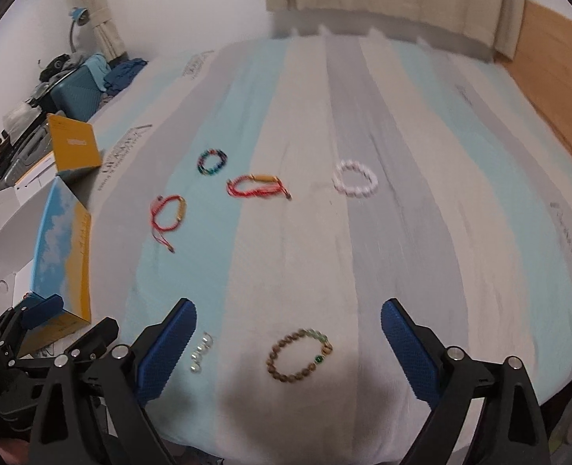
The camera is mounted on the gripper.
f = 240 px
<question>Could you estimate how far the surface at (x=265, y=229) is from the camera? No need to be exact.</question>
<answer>31 cm</answer>
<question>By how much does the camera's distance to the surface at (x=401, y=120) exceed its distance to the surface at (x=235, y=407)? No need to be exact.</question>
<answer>25 cm</answer>
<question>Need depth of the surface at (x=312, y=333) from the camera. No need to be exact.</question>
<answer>24 cm</answer>
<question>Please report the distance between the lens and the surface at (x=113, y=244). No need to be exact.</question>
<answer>32 cm</answer>
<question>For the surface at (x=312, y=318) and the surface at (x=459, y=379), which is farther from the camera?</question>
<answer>The surface at (x=312, y=318)</answer>
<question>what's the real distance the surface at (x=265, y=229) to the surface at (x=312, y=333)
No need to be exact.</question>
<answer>14 cm</answer>
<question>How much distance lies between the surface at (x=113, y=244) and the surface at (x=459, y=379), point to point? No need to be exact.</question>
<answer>43 cm</answer>
